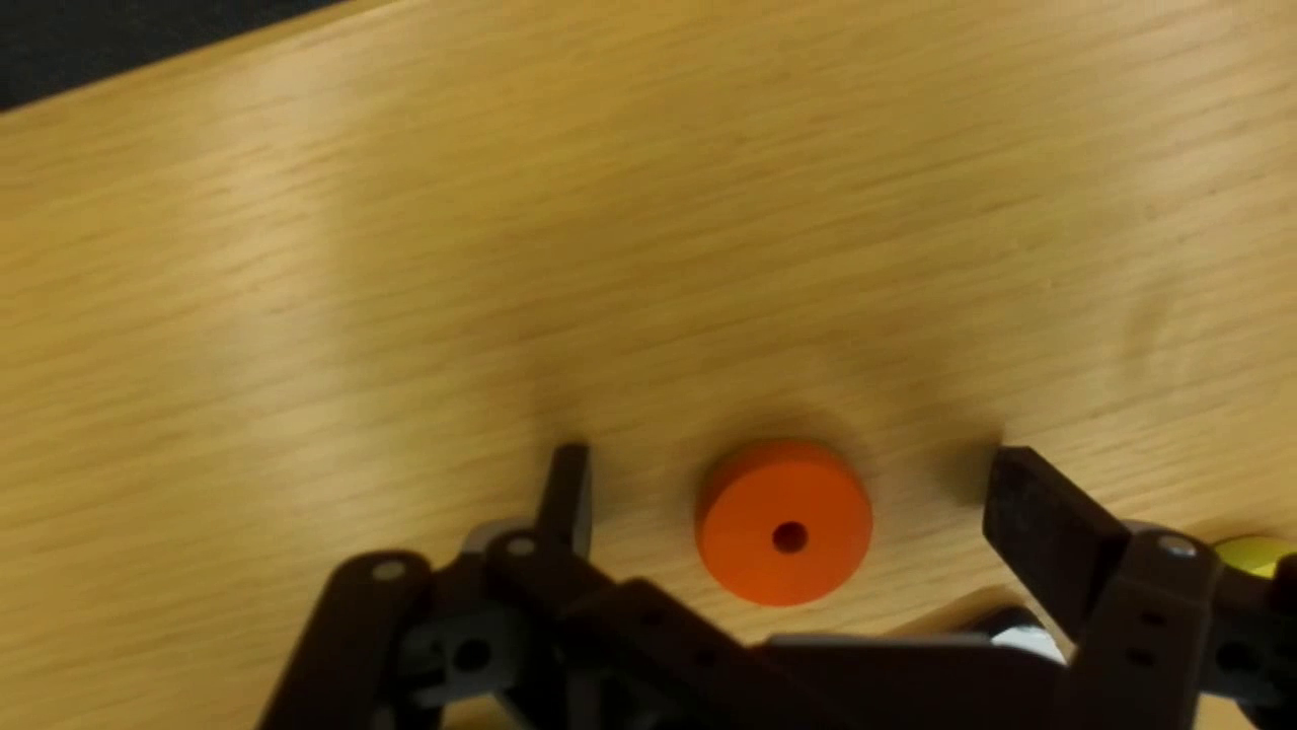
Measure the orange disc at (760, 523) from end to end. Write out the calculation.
Physical size ≈ 3.6 cm
Edges: (696, 523), (871, 523)
Size in pixels = 871 - 696 = 175 px
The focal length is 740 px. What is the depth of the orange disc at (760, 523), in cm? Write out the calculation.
Depth = focal length * physical size / size in pixels = 740 * 3.6 / 175 = 15.2 cm
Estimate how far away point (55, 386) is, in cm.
14.5
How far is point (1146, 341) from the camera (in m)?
0.152
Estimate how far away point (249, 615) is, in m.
0.166
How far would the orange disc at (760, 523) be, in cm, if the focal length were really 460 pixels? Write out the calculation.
Depth = focal length * physical size / size in pixels = 460 * 3.6 / 175 = 9.5 cm
